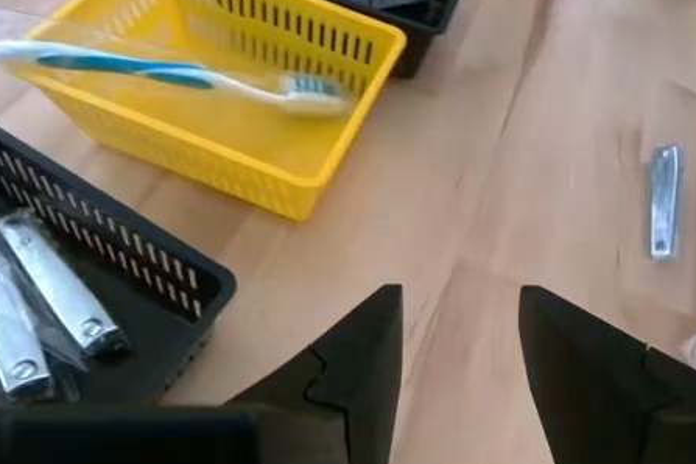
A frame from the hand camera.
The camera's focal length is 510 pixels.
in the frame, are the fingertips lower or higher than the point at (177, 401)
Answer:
higher
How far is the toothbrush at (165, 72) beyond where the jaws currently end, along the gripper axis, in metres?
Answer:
0.151
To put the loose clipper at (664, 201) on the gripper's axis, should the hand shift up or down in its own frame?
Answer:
down
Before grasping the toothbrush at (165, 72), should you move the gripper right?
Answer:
no
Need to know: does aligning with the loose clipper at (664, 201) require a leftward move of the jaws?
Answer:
no
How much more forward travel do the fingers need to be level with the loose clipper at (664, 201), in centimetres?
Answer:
19.2
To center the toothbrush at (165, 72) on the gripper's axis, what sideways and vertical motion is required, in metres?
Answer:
left 0.131; up 0.042
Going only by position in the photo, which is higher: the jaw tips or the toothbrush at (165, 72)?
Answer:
the toothbrush at (165, 72)
